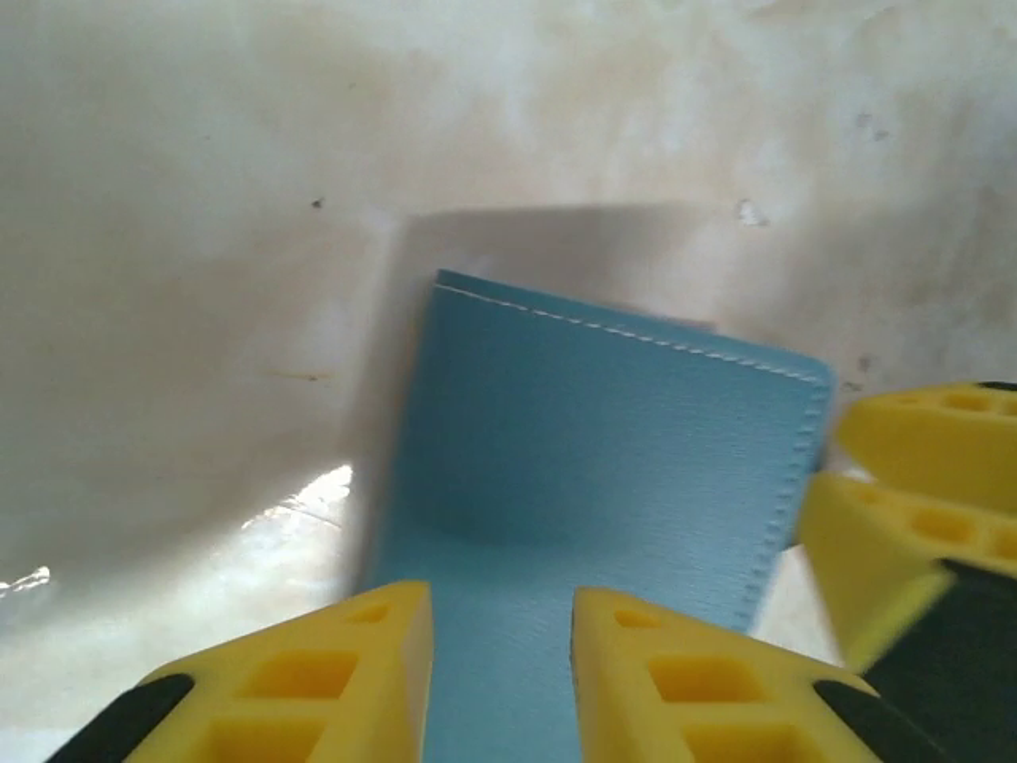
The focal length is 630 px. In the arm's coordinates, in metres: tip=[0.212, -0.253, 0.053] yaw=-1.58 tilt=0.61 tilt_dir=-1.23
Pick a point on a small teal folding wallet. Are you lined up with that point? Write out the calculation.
Small teal folding wallet: pixel (588, 444)
Spot straight below the gripper: (422, 539)
Offset right in the image ≈ 0.026 m
Offset up in the image ≈ 0.018 m
Image right, in the arm's axes = (cos(yaw), sin(yaw)) = (cos(-1.58), sin(-1.58)) = (-0.009, -1.000)
Image up, in the arm's axes = (-sin(yaw), cos(yaw)) = (1.000, -0.009)
Move = offset right × image right + offset up × image up = 0.026 × (-0.009, -1.000) + 0.018 × (1.000, -0.009) = (0.018, -0.026) m
Goal = tip + move = (0.212, -0.253) + (0.018, -0.026) = (0.230, -0.279) m
Length of the move = √(0.018² + (-0.026)²) = 0.032 m
Lined up (within 0.02 m)? 0.032 ≥ 0.02, so no
